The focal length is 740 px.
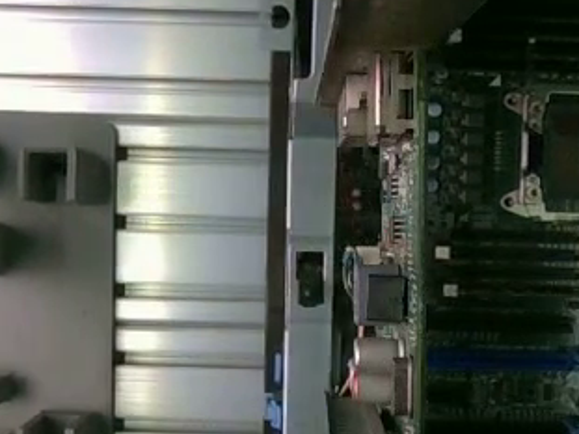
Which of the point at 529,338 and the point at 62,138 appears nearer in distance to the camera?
the point at 529,338

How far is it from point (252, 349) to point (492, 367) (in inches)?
5.44

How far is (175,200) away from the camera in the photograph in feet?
1.419

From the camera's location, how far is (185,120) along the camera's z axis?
433mm

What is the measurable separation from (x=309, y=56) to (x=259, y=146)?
0.154 metres

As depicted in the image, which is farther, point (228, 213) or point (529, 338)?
point (228, 213)

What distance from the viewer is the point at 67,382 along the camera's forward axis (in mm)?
427

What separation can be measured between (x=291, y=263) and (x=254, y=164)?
176 millimetres

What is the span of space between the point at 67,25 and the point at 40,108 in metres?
0.051

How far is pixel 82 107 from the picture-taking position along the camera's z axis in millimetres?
437

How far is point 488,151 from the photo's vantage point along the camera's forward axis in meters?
0.407

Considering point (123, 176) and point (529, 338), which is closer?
point (529, 338)

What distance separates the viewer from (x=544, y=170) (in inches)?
15.95

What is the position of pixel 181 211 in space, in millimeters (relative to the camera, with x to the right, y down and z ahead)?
(-63, -3, 432)

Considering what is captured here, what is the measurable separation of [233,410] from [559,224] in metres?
0.215

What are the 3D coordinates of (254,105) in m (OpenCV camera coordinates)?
(-0.020, -0.064, 0.431)

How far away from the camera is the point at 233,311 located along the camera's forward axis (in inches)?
16.86

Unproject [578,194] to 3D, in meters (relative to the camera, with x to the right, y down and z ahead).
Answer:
(0.161, -0.012, 0.404)

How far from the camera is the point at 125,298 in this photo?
0.433m

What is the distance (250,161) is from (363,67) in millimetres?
284

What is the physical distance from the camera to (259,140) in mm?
430
